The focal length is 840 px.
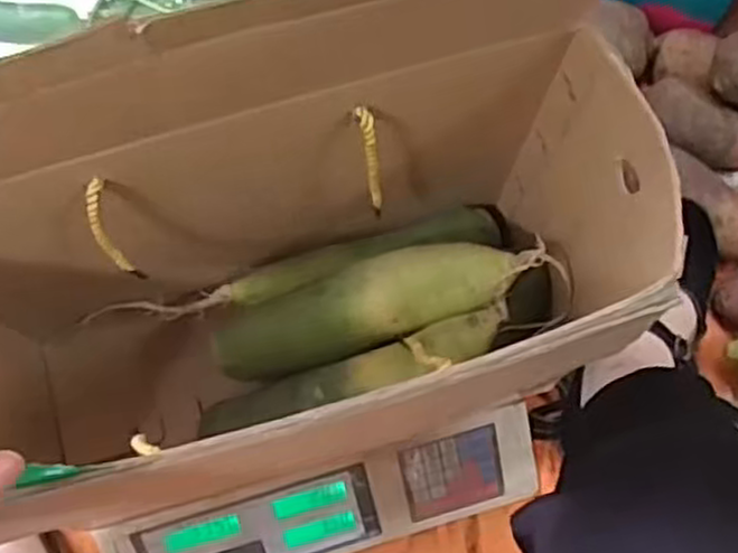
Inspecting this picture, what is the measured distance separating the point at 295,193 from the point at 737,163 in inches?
18.06

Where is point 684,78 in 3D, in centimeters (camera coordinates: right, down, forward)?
(28.6, -17.9, 76.8)

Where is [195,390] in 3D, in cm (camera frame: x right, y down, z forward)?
(-12.6, 8.2, 60.7)

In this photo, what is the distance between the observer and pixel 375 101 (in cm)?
42.6

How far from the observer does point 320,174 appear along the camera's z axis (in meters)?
0.492

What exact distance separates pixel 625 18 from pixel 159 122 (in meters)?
0.515

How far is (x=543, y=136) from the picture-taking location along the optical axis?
499 millimetres

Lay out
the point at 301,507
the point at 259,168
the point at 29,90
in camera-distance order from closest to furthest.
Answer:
the point at 29,90 < the point at 259,168 < the point at 301,507

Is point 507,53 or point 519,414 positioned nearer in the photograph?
point 507,53

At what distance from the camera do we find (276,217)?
0.537 meters

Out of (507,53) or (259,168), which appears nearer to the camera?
(507,53)

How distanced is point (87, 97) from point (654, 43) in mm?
591

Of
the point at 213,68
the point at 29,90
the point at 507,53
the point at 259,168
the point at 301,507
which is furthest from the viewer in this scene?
the point at 301,507

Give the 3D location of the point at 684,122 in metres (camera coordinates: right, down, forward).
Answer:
(0.280, -0.136, 0.748)

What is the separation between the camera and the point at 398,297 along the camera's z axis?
0.517 m

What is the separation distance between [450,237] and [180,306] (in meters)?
0.192

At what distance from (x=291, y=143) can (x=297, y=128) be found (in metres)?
0.018

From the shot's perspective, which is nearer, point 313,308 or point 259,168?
point 259,168

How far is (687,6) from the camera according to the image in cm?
76.9

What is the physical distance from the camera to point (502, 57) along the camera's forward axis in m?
0.418

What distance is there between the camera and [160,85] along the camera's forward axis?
0.341m

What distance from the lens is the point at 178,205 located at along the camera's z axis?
0.479 metres

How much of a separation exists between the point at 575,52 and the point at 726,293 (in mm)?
370
